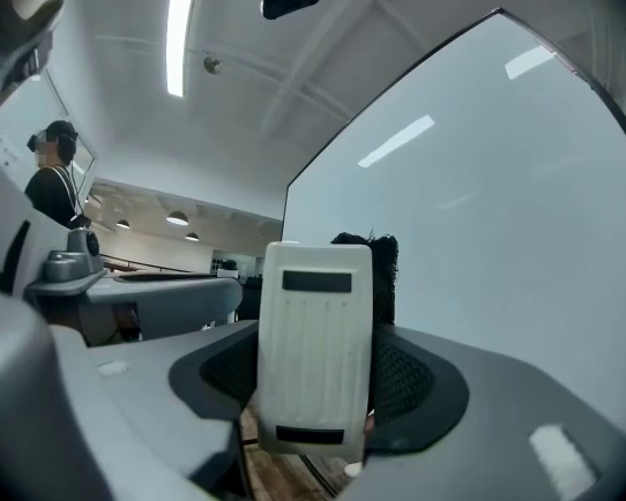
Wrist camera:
Tell me which of the white eraser at (314, 343) and the spot at (180, 112) sits nearer to the lens.
Answer:
white eraser at (314, 343)
What depth would a depth sensor at the camera report for the spot at (377, 182)? Give it in mm. Leave out the unit.
Answer:
450
Distance between the spot at (382, 101) and the spot at (377, 182) please
Give it in mm. Leave out the unit.
Answer:
315
What's the length of the vector from the white eraser at (314, 343) to the spot at (180, 112)? Give it in mm. Leave out the unit.
Answer:
3881
closer to camera: the spot at (329, 346) or the spot at (362, 170)?
Answer:
spot at (329, 346)
How far into the scene is the spot at (327, 216), counting from the camera? Give it in mm. Leave out the unit.
Answer:
658
What is the distance between the camera and the spot at (388, 94)? Give it in mm. Leave out the unit.
Answer:
419
